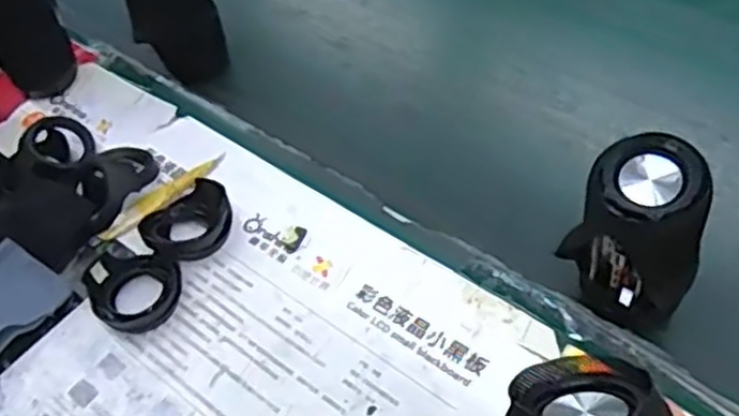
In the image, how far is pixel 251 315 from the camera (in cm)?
55.2

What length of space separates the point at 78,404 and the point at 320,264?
0.19m

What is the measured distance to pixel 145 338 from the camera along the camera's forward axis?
551mm

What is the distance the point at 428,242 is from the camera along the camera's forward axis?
0.57 meters

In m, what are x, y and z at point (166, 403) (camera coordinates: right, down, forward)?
(-0.137, 0.132, 0.517)

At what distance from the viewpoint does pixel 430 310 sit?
0.54 metres

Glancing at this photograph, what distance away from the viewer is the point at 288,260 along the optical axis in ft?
1.89

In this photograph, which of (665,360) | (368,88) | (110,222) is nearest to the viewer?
(665,360)

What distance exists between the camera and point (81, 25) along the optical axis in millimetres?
996

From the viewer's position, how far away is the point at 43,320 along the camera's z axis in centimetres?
56.0

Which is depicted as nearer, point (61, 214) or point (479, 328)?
point (479, 328)

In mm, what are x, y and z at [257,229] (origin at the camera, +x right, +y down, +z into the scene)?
(-88, 17, 603)

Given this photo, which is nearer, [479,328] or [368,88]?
[479,328]

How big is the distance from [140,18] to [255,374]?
0.35 metres

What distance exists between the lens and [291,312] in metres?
0.55

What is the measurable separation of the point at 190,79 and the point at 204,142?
95mm

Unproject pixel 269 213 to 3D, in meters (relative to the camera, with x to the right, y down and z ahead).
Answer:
(-0.080, 0.005, 0.610)

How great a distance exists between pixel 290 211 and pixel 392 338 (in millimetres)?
142

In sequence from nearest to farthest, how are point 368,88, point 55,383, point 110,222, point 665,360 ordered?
point 665,360
point 55,383
point 110,222
point 368,88

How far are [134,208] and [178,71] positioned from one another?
0.544 feet

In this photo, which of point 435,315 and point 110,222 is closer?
point 435,315

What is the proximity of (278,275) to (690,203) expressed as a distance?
0.29 meters

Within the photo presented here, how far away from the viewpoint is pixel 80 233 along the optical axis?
1.975 feet
